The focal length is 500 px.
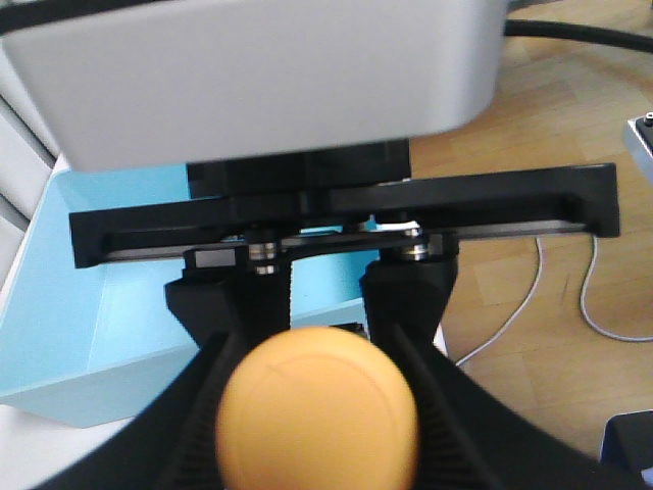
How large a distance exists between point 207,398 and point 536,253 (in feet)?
4.14

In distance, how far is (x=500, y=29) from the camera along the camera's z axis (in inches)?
2.66

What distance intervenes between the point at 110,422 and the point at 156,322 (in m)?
0.09

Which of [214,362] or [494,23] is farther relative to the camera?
[214,362]

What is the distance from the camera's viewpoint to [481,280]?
1.23m

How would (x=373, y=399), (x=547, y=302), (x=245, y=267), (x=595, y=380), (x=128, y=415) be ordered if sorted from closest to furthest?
(x=373, y=399) → (x=245, y=267) → (x=128, y=415) → (x=595, y=380) → (x=547, y=302)

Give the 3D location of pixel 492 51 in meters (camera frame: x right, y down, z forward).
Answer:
(0.022, -0.023, 0.068)

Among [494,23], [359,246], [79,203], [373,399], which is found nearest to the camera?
[494,23]

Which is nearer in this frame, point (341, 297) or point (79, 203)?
point (341, 297)

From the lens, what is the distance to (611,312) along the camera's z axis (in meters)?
1.11

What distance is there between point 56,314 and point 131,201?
5.89 inches

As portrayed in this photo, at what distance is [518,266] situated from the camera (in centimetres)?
122.4

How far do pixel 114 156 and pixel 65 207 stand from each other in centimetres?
50.4

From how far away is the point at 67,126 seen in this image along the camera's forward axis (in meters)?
0.07

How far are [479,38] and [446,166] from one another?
1.46 metres

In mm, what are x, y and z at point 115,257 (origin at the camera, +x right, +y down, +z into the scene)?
(-72, 12, 171)

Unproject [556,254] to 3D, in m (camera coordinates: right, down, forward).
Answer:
(0.556, 0.078, 1.220)

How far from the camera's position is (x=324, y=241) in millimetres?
149

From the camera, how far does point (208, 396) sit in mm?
90

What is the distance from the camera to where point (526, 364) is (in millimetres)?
1086

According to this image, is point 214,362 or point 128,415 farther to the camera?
point 128,415

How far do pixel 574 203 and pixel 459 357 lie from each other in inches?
41.91

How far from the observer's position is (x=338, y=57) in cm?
6.2
